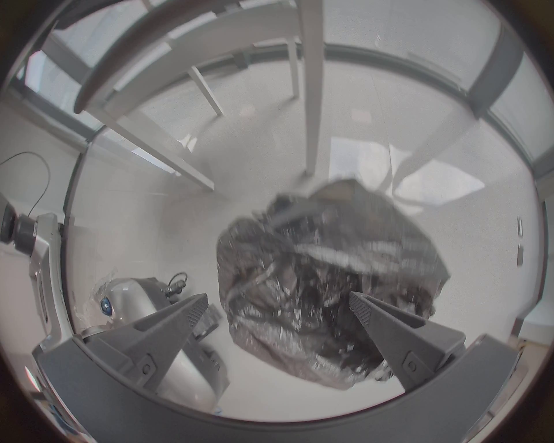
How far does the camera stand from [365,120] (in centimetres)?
42.5

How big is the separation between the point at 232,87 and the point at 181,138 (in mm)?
366

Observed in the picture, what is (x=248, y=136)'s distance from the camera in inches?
19.26

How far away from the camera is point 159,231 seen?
484 mm

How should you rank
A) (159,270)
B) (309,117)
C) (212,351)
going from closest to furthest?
(309,117) → (212,351) → (159,270)

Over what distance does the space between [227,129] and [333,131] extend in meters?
0.398

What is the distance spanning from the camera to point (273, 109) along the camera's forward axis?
49.9 centimetres

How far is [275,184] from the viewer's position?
43.4 cm

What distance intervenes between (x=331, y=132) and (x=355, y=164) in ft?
0.469

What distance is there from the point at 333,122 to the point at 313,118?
308 mm

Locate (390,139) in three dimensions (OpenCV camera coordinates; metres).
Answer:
(0.392, -0.281, 0.396)

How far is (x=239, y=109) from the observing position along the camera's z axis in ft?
1.740

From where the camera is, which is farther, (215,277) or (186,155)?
(186,155)

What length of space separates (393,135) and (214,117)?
0.718 meters

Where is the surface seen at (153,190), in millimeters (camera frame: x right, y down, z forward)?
(-539, -134, 533)

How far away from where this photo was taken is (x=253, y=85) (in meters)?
0.553

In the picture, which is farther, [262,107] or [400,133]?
[262,107]

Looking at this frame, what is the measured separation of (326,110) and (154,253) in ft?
2.779

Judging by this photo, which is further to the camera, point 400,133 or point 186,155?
point 186,155

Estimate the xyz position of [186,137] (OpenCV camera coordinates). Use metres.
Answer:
(-0.406, -0.377, 0.557)

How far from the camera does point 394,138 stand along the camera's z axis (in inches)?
15.52

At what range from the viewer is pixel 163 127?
0.624 metres

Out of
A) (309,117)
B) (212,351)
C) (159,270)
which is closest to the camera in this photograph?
(309,117)
